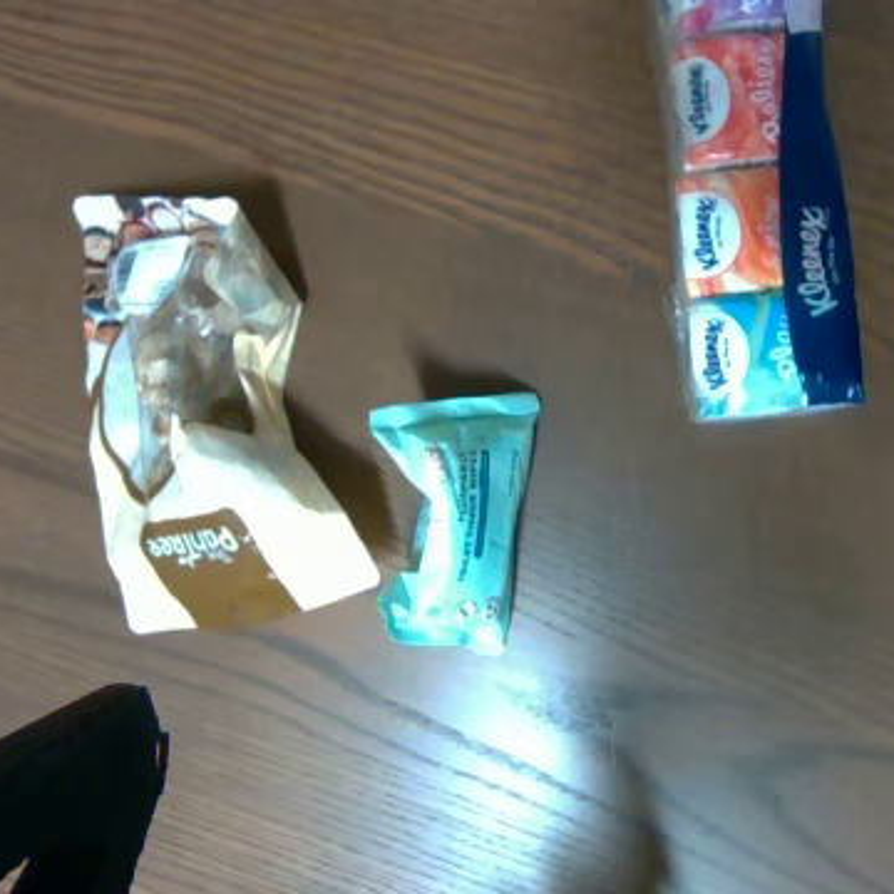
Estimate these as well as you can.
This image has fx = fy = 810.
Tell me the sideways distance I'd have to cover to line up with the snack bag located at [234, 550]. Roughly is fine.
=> left: 145 mm
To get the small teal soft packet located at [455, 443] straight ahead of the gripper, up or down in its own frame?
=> down
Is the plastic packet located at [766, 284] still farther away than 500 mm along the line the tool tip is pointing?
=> no
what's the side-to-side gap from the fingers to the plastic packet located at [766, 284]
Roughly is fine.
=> right: 95 mm
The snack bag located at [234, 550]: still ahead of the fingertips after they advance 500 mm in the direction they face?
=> no
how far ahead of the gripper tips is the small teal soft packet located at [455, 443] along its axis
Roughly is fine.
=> 259 mm
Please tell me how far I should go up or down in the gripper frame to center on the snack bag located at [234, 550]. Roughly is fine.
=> down: 140 mm
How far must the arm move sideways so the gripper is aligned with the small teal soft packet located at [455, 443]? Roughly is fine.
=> left: 39 mm
